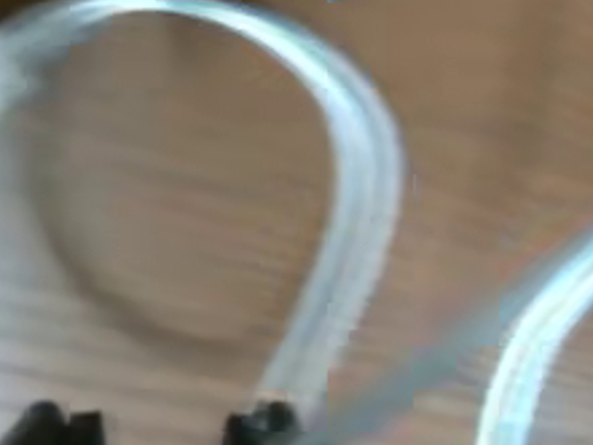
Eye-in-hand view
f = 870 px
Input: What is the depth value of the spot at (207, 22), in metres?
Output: 0.127 metres.
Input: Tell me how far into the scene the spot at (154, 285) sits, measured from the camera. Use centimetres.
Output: 14.8 centimetres.
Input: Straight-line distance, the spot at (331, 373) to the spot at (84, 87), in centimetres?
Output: 8.4 centimetres.
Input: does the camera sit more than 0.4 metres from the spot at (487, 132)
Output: No.
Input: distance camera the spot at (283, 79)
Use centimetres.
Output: 13.9 centimetres.
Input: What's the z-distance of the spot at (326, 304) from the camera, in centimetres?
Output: 16.9 centimetres.
